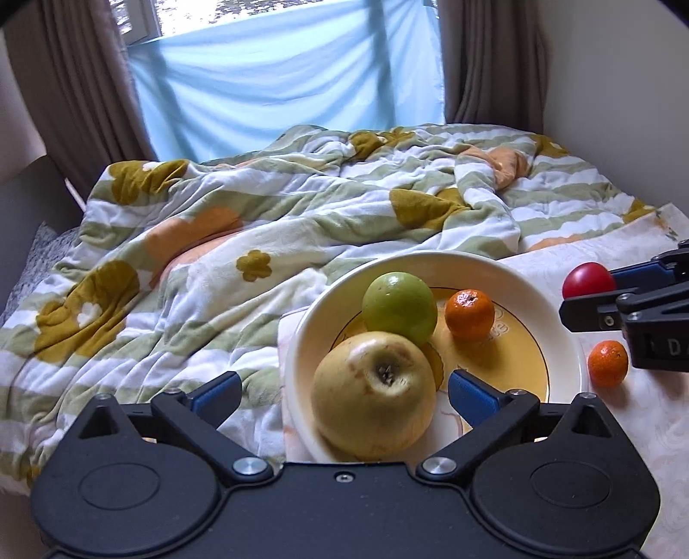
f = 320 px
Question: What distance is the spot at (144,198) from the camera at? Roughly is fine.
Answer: 70 cm

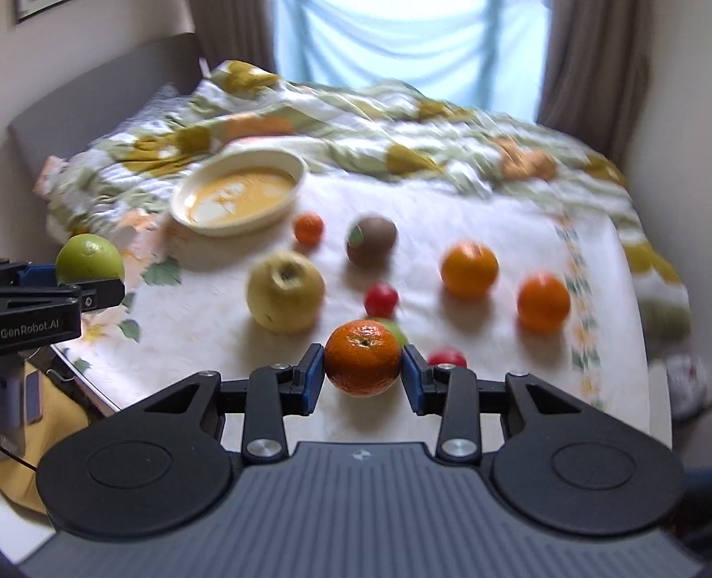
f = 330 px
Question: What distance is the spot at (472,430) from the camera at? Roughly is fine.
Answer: 6 cm

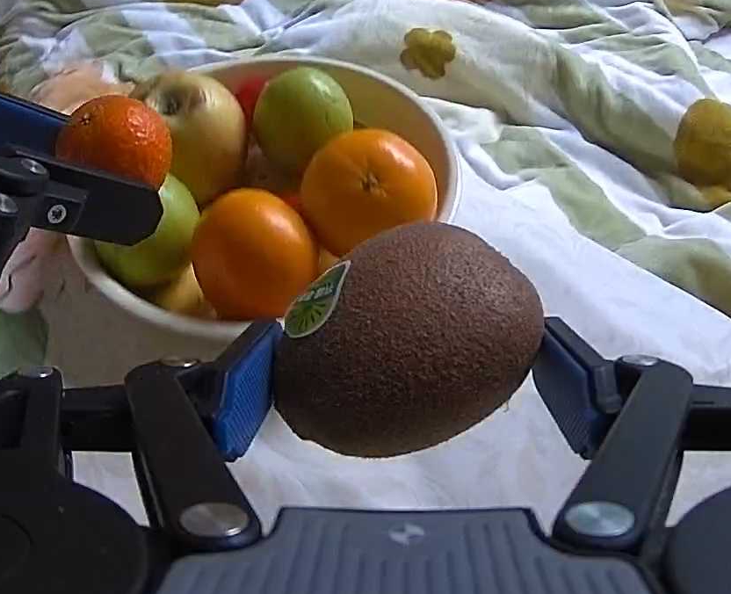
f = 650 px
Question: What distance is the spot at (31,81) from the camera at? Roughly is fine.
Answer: 75 cm

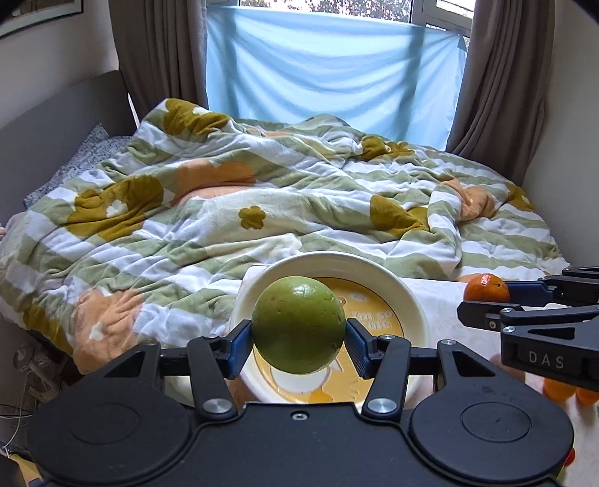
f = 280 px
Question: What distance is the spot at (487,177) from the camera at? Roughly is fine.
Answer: 94 cm

